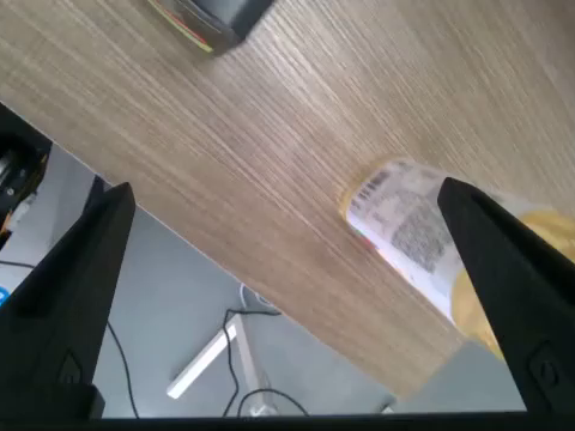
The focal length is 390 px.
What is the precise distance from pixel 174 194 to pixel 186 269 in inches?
32.38

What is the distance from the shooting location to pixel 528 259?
90 mm

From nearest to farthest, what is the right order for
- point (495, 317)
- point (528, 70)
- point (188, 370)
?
point (495, 317) → point (528, 70) → point (188, 370)

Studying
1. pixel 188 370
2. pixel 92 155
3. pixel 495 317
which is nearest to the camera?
pixel 495 317

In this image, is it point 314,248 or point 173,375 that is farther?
point 173,375

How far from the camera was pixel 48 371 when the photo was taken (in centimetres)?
6.5

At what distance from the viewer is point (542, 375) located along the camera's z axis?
83mm

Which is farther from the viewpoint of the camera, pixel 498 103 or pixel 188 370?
pixel 188 370

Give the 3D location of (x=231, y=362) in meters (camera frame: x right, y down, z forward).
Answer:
(-0.165, 0.429, 1.130)

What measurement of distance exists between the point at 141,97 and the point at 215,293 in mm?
904

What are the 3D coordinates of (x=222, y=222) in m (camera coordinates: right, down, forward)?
(-0.042, 0.004, 0.245)

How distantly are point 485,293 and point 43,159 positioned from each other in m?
0.88

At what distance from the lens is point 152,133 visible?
8.44 inches

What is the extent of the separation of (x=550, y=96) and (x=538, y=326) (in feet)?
0.85

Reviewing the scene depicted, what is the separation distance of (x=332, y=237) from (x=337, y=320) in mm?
70

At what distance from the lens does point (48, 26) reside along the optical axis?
0.18 metres

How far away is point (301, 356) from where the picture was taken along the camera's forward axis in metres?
1.19

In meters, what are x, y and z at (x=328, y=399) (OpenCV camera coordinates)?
(0.130, 0.596, 1.277)

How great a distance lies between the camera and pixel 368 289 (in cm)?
29.8

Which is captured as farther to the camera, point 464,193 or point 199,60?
point 199,60

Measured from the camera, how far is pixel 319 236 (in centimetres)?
27.1

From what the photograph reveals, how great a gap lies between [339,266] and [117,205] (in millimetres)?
202

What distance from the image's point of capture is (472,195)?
4.48 inches
